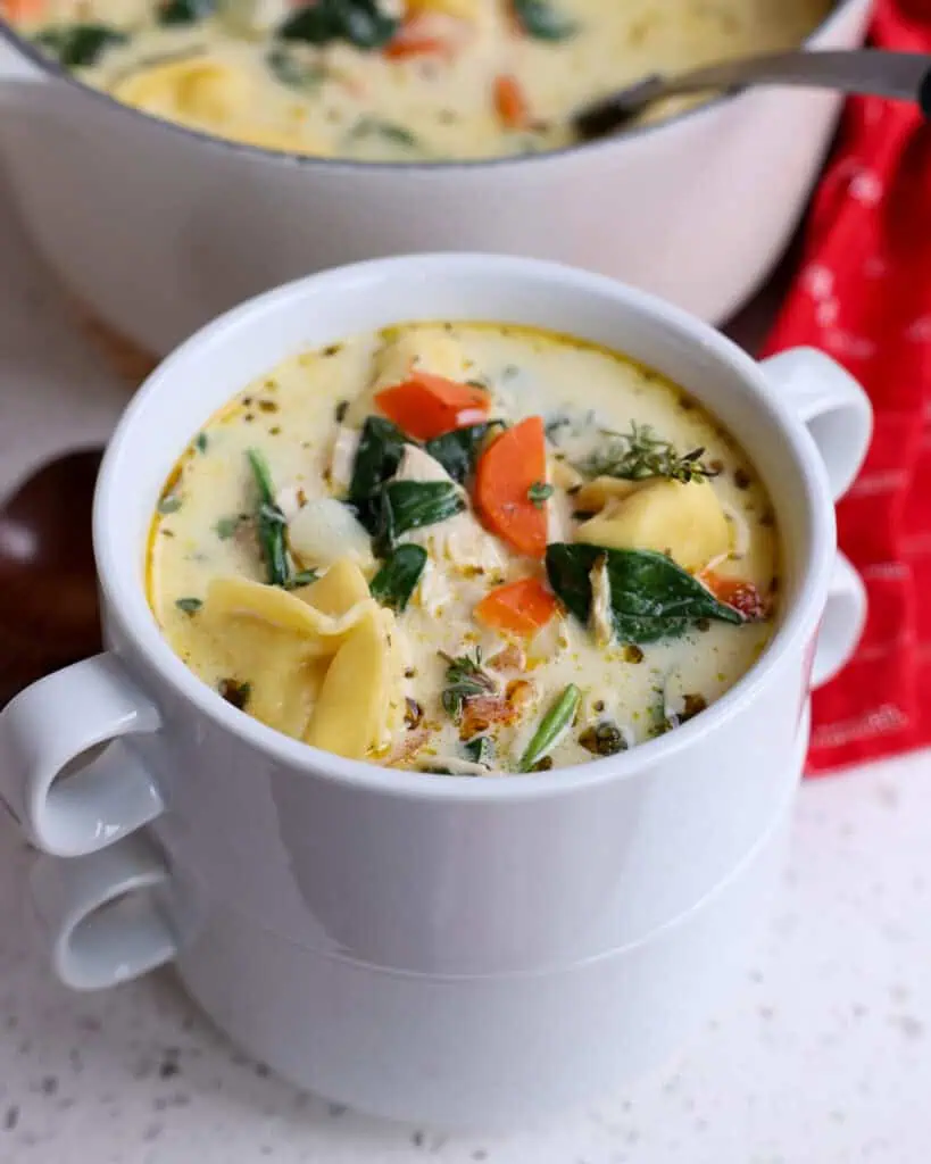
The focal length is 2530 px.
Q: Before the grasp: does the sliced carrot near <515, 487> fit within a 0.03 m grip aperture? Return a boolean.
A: true
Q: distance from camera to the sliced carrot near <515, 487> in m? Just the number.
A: 0.404
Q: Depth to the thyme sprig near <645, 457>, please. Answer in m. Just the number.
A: 0.405
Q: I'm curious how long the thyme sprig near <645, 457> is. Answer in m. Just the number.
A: 0.021
